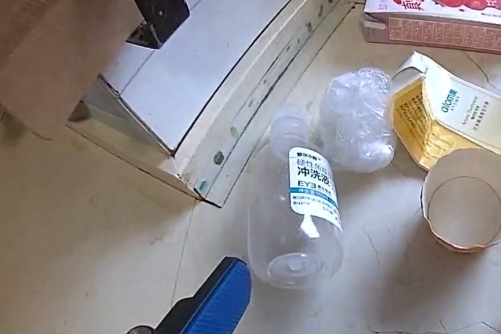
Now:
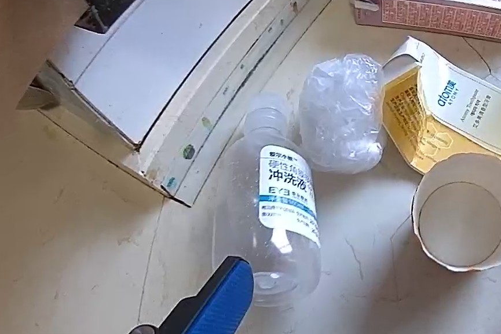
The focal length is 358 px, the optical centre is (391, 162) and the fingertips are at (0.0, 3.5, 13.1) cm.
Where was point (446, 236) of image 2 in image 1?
[453, 222]
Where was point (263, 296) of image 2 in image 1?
[293, 278]
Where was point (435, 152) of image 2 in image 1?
[440, 152]
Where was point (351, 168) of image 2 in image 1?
[367, 167]
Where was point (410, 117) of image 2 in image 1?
[417, 122]
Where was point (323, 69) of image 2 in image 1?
[340, 81]
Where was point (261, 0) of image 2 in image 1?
[280, 22]
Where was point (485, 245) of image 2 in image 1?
[487, 230]
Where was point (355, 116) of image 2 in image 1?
[369, 121]
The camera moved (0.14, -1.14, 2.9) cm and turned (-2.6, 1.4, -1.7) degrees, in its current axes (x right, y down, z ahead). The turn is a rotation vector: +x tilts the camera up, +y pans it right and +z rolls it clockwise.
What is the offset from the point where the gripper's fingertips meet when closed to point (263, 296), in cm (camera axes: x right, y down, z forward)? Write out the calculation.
Match in image 1: (293, 278)
Lens distortion: too large to triangulate
Depth ≈ 15.5 cm
Right of the camera ≈ -6.2 cm
Down from the camera ≈ 6.4 cm
From the fingertips = (right, down, depth) − fingertips = (-6.2, 6.4, 15.5) − (0.0, 3.5, 13.1) = (-6.2, 2.9, 2.4) cm
Between the fingers? no
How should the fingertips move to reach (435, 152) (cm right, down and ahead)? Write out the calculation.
Match in image 1: (440, 152)
Lens distortion: small
With the camera's turn undone = (440, 152) rotated by (2.6, -1.4, 1.7) degrees = (432, 137)
Parallax in y = 137 − 152 = -15 px
Pixels from centre = 137 − 162 = -25 px
Depth = (focal length × move down − pixels from centre × move ahead) ÷ parallax = (358 × (-1.14) − (-25) × 2.9) ÷ (-15) = (-408.12 − (-72.5)) ÷ (-15) = -335.62 ÷ (-15) = 22.4 cm
Right of the camera = (x − centre x) × depth ÷ focal length = (435 − 391) × 22.4 ÷ 358 = 2.8 cm
Down from the camera = (y − centre y) × depth ÷ focal length = (152 − 162) × 22.4 ÷ 358 = -0.6 cm
From the fingertips = (right, down, depth) − fingertips = (2.8, -0.6, 22.4) − (0.0, 3.5, 13.1) = (2.8, -4.1, 9.3) cm
Between the fingers? no
